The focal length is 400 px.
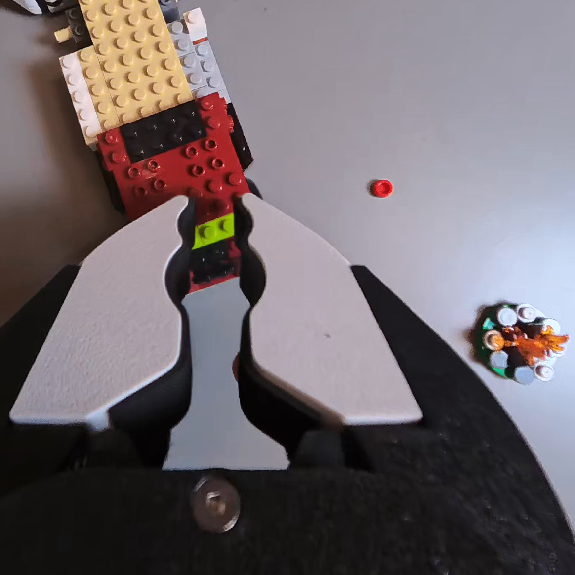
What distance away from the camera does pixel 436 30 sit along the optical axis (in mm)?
183

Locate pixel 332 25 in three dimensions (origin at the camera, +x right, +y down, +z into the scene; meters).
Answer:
(0.021, -0.125, 0.176)

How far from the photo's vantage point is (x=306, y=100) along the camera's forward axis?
17.6 cm

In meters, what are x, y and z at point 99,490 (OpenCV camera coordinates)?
(-0.025, 0.025, 0.052)

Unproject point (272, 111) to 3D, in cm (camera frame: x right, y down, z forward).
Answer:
(-0.8, -8.3, 17.4)

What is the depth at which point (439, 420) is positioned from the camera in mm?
72

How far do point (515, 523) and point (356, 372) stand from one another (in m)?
0.026

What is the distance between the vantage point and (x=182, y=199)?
114 millimetres

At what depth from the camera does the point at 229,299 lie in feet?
0.583

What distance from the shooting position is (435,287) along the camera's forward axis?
0.629ft

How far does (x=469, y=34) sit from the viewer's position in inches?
7.31

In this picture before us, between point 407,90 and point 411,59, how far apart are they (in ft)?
0.050

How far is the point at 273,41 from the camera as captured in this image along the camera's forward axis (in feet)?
0.564

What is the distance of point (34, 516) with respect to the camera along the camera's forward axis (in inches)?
1.92
